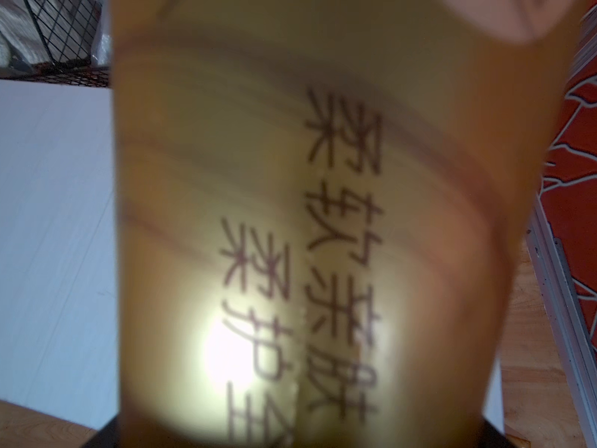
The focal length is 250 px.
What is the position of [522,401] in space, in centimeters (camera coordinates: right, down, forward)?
(35.2, 25.9, 39.1)

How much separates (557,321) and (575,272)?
0.097 m

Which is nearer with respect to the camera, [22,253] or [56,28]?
[22,253]

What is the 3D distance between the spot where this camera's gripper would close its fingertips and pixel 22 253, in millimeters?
200

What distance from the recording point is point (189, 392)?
0.204 ft

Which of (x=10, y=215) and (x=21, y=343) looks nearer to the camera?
(x=21, y=343)

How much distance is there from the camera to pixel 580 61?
41.4 cm

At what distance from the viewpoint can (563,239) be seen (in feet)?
1.547

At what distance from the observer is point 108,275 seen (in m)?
0.159

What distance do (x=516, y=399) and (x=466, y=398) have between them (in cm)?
41.9

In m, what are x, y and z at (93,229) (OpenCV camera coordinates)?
(-0.136, 0.003, 0.169)

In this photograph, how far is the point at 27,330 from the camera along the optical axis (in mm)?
153

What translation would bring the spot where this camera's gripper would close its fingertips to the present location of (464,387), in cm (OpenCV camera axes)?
(7.3, 2.1, 1.8)

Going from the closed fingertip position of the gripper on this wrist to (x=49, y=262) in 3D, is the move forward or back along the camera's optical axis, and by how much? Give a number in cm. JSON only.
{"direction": "forward", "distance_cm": 6.9}

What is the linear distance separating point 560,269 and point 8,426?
106.1 centimetres

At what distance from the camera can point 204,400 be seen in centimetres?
6.1

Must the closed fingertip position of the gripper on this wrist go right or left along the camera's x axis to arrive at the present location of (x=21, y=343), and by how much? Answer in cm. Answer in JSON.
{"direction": "left", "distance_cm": 16.5}

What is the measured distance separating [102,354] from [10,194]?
13.7 centimetres

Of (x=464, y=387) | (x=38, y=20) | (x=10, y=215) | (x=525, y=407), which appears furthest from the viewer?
(x=525, y=407)

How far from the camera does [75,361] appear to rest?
0.475ft

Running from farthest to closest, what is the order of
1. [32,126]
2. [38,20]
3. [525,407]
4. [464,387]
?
1. [525,407]
2. [38,20]
3. [32,126]
4. [464,387]

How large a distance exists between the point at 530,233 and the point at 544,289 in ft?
0.331

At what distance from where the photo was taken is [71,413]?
5.38 inches

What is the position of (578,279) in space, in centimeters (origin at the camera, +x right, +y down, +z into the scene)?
(51.4, 9.5, 45.0)

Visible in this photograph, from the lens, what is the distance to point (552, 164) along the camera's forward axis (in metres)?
0.482

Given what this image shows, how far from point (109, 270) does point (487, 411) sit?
0.223 meters

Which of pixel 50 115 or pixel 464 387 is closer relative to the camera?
pixel 464 387
